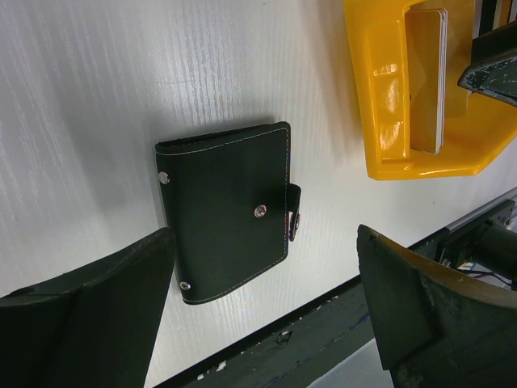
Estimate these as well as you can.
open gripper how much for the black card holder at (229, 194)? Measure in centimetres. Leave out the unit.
8.4
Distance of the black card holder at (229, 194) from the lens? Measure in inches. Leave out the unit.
7.0
